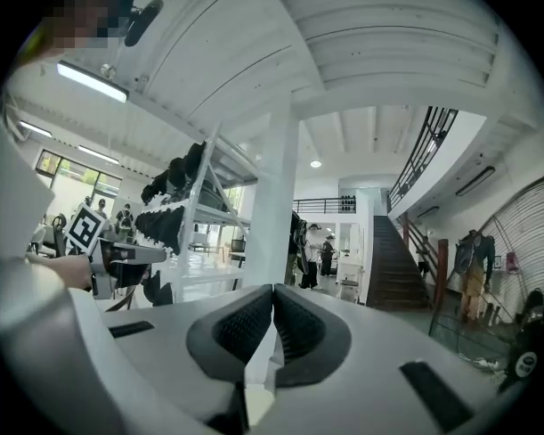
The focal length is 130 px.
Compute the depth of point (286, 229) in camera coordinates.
I'd say 0.988 m.

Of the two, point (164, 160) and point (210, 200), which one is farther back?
Point (164, 160), I'd say.

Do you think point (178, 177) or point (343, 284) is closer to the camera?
Closer: point (178, 177)

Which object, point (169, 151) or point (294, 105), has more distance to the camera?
Point (169, 151) lies farther out.

